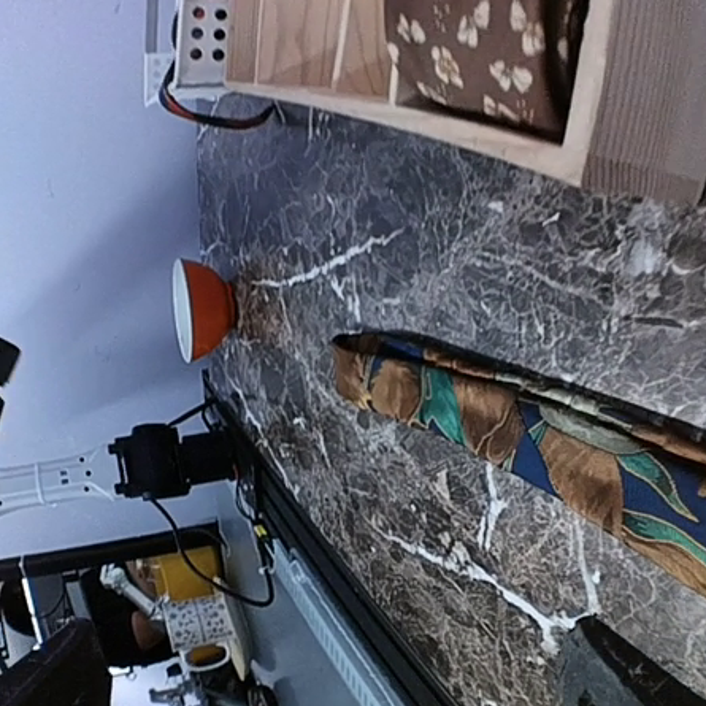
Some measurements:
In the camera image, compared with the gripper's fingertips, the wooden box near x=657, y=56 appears higher.
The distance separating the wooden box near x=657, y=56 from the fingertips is 139 mm.
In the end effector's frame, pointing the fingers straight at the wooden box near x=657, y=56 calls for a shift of 68 mm to the right and 112 mm up.
